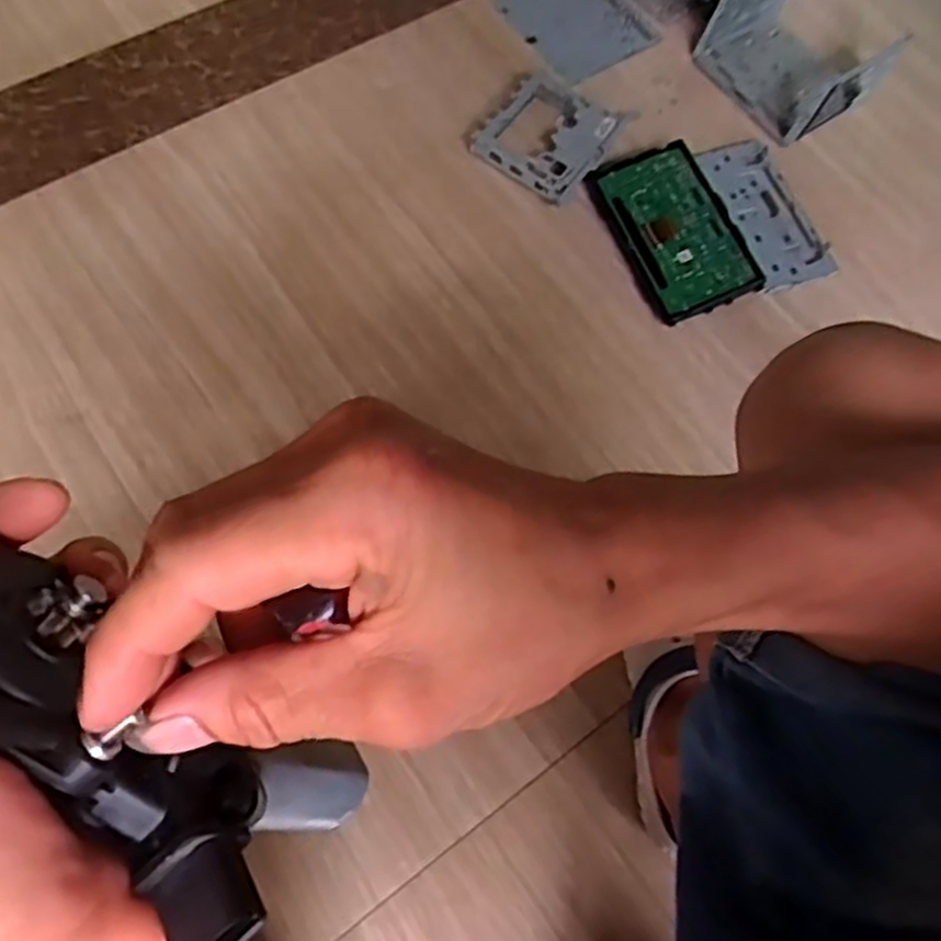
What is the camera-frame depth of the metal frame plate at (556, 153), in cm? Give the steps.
Opposite edges: (500, 104), (597, 166)
Actual size parallel to the image plane ≈ 12.9 cm
Apparent size = √((597 − 500)² + (166 − 104)²) = 115 px
Focal length ≈ 790 px
Depth = focal length × actual size ÷ apparent size = 790 × 12.9 ÷ 115 = 88.6 cm
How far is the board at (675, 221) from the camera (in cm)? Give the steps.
Opposite edges: (631, 157), (712, 310)
Actual size parallel to the image plane ≈ 18.7 cm
Apparent size = √((712 − 631)² + (310 − 157)²) = 173 px
Depth = focal length × actual size ÷ apparent size = 790 × 18.7 ÷ 173 = 85.4 cm
